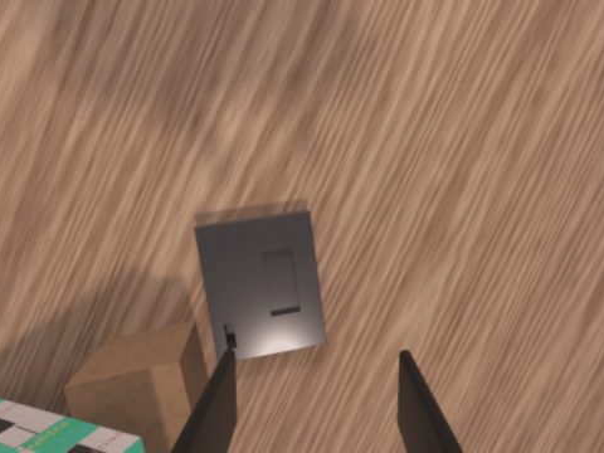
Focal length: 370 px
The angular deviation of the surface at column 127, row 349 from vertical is 0°.
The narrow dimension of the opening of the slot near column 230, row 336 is 0.5 centimetres.
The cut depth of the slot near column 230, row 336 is 0.9 centimetres.
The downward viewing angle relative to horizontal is 79°.
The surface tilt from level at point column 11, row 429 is 90°.
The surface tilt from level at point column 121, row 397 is 0°.
